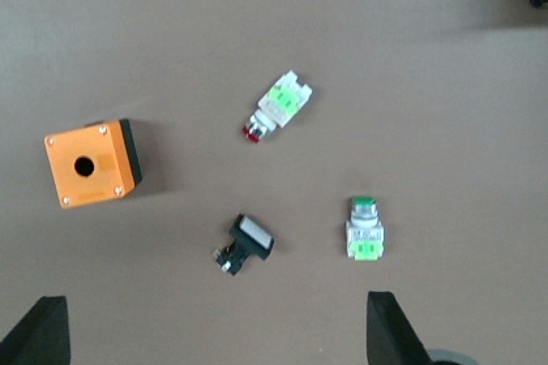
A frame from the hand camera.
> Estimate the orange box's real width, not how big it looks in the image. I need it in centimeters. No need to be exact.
9
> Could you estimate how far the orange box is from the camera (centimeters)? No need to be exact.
52
